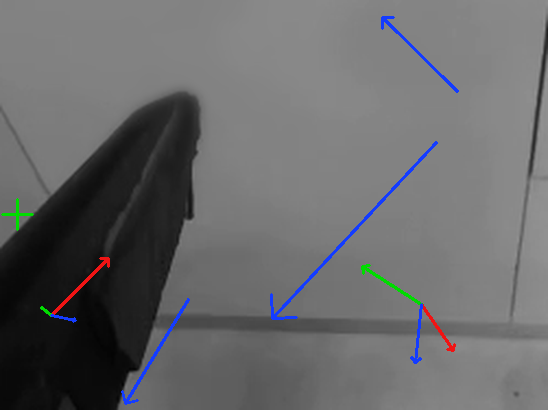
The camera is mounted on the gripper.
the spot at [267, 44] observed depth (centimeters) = 45
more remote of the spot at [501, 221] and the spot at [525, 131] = spot at [501, 221]
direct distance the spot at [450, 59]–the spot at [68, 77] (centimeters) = 26
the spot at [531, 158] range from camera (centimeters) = 50
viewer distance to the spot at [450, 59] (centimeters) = 44
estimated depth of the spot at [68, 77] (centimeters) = 51
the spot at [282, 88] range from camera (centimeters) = 48
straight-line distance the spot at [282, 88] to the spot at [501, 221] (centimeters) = 21
